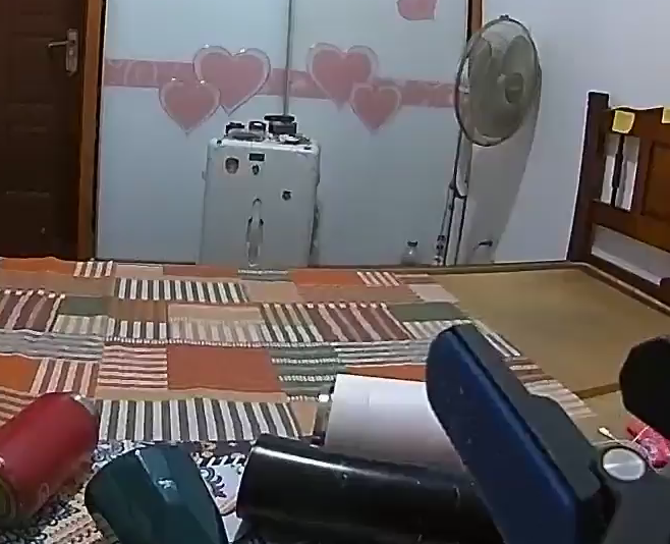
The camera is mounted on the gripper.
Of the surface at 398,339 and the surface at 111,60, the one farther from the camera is the surface at 111,60.
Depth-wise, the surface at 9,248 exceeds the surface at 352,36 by 0.4 meters.
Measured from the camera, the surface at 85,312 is 1.2 meters away.
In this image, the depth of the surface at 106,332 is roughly 1.1 meters.
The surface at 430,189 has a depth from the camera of 2.6 meters.
